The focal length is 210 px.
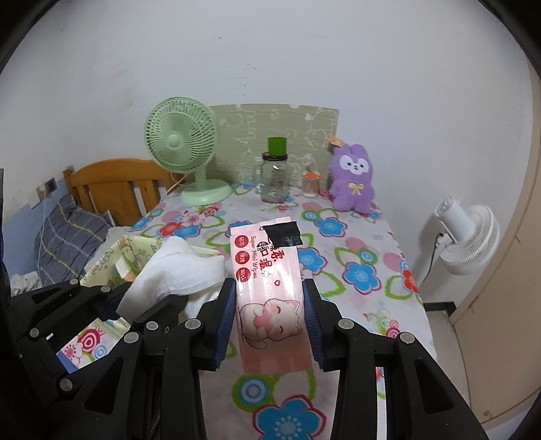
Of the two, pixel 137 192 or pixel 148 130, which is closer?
pixel 148 130

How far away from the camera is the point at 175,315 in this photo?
11.2cm

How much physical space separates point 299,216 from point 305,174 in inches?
5.39

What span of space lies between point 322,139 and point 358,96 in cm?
19.2

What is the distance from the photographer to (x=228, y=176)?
2.393ft

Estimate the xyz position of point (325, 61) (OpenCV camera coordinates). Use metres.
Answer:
(0.169, -0.512, 0.454)

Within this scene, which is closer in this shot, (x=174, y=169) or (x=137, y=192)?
(x=174, y=169)

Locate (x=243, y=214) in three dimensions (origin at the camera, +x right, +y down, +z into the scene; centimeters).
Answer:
(-6.6, -4.5, 54.8)

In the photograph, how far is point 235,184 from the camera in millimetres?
726

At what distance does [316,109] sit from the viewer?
55.2 cm

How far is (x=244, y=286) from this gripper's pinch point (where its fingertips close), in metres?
0.023

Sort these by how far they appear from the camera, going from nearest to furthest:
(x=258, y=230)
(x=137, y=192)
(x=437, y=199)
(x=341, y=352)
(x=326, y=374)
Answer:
(x=341, y=352)
(x=258, y=230)
(x=326, y=374)
(x=437, y=199)
(x=137, y=192)

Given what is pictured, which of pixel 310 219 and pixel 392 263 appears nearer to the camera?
pixel 392 263

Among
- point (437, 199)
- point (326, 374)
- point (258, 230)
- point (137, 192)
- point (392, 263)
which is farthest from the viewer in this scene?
point (137, 192)

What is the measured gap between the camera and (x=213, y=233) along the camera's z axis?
1.559ft

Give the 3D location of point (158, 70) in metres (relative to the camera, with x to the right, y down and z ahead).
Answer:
(-0.405, -0.593, 0.510)

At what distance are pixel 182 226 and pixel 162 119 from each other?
0.285m

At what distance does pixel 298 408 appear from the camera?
18.1 cm

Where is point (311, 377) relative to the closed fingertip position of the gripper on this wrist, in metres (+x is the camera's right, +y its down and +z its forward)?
(0.053, 0.150, 0.088)

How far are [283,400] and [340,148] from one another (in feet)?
2.075

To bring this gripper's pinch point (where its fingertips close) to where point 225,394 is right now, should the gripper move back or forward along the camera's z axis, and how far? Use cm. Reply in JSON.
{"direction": "forward", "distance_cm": 6.7}

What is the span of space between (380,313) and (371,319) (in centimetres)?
2.4

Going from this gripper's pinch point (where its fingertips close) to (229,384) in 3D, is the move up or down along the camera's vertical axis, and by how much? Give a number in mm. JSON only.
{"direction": "down", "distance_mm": 155}

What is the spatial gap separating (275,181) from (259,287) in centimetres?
48.4

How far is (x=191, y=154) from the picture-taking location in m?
0.476

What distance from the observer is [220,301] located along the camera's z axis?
94 mm

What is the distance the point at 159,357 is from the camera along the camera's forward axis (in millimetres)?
61
